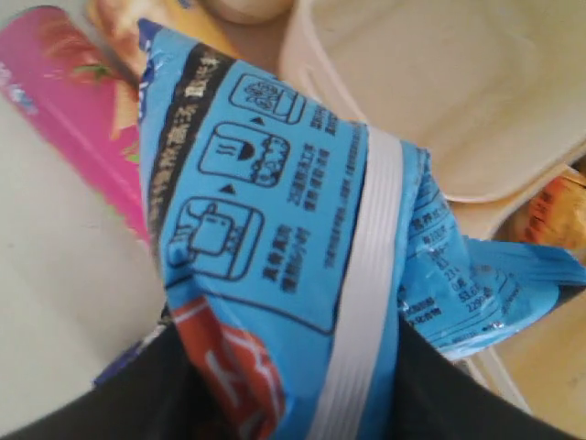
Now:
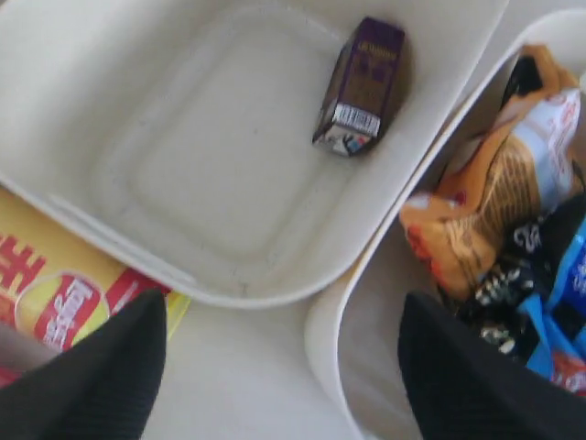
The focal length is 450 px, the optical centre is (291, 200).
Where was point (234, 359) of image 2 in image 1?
hidden
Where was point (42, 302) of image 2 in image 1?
hidden
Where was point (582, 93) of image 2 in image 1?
out of view
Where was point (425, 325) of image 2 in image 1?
on the gripper
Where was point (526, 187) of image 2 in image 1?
out of view
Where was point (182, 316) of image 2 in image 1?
hidden
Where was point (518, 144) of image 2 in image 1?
out of view
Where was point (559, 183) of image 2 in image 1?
out of view
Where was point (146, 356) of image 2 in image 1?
on the gripper
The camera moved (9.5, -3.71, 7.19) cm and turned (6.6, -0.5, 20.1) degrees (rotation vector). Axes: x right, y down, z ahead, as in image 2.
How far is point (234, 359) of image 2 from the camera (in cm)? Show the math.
Same point in image 1: hidden, so can't triangulate
Depth ≈ 29.5 cm
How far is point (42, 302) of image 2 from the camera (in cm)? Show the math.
Same point in image 1: hidden, so can't triangulate
Depth ≈ 22.5 cm
